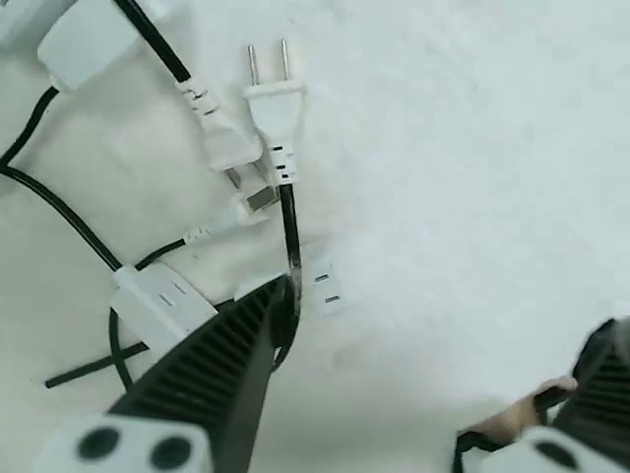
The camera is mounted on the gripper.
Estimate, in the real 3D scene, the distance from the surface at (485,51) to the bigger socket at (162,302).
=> Roughly 183 mm
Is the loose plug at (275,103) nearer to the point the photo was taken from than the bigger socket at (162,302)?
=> Yes
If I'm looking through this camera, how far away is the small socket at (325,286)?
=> Roughly 218 mm
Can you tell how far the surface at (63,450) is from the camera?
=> Roughly 70 mm
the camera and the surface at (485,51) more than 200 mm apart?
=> No
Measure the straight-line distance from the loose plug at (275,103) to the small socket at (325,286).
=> Roughly 89 mm
